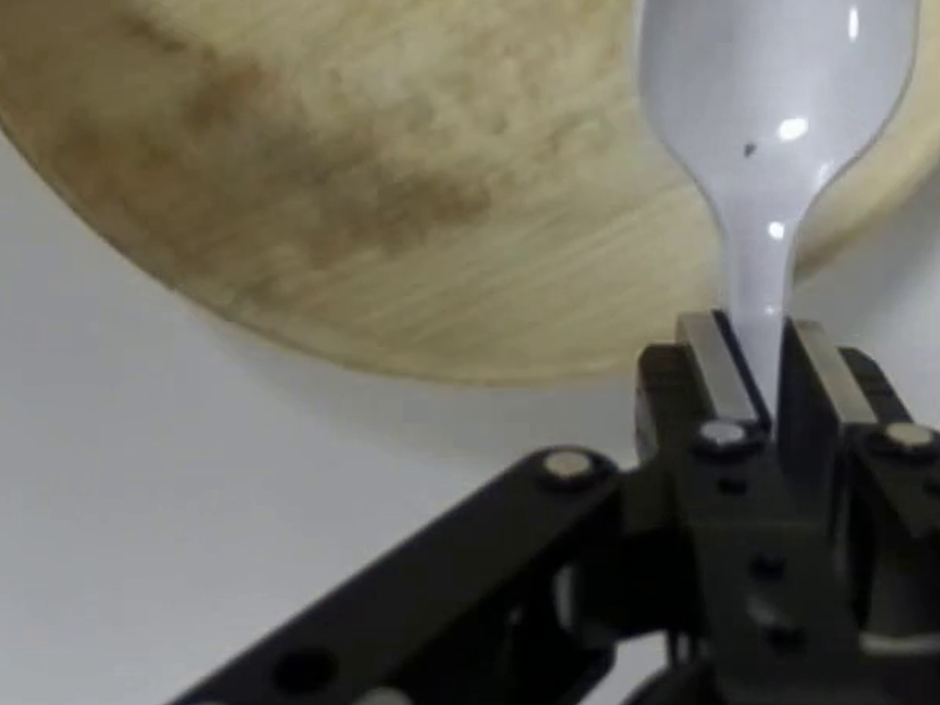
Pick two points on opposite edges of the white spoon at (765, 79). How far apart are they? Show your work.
True span ≈ 4.1 cm
Edges: (636, 45), (895, 115)
Span in pixels = √((895 - 636)² + (115 - 45)²) = 268 px
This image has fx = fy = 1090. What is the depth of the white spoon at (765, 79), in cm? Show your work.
Distance = focal length × true span / span in pixels = 1090 × 4.1 / 268 = 16.7 cm
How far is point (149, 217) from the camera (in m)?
0.234
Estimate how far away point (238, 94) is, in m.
0.251
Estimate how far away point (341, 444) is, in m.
0.312
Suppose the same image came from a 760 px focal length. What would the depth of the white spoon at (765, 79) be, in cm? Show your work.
Distance = focal length × true span / span in pixels = 760 × 4.1 / 268 = 11.6 cm
